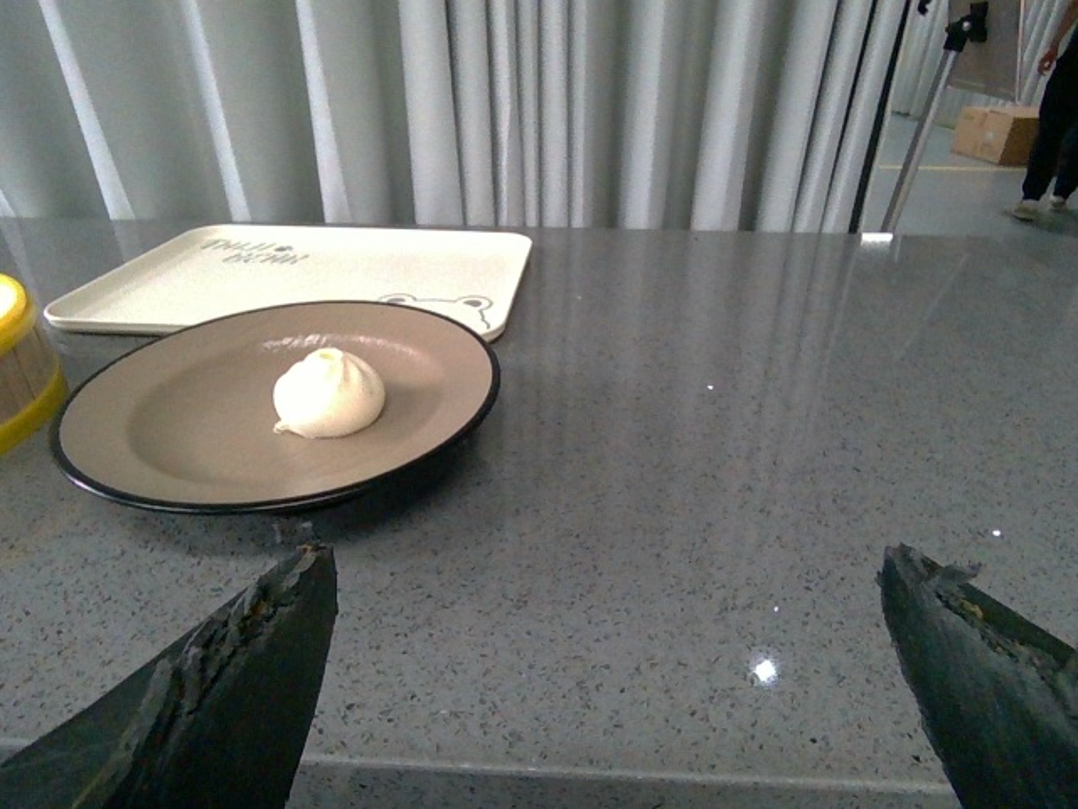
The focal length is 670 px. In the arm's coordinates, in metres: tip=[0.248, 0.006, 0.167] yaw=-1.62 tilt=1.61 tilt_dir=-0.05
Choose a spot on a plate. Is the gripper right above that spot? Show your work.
Plate: at (165, 430)
Going straight down, the gripper lands: below the image
Error right in the image: about -0.210 m
Error up in the image: about 0.229 m
Image right, in the arm's axes = (cos(yaw), sin(yaw)) = (cos(-1.62), sin(-1.62)) = (-0.049, -0.999)
Image up, in the arm's axes = (-sin(yaw), cos(yaw)) = (0.999, -0.049)
Move = error right * image right + error up * image up = -0.210 * (-0.049, -0.999) + 0.229 * (0.999, -0.049) = (0.239, 0.199) m
New position = tip + move = (0.248, 0.006) + (0.239, 0.199) = (0.487, 0.205) m
Length of the move = sqrt(0.239^2 + 0.199^2) = 0.311 m
Lined up (within 0.02 m)? 0.311 >= 0.02, so no
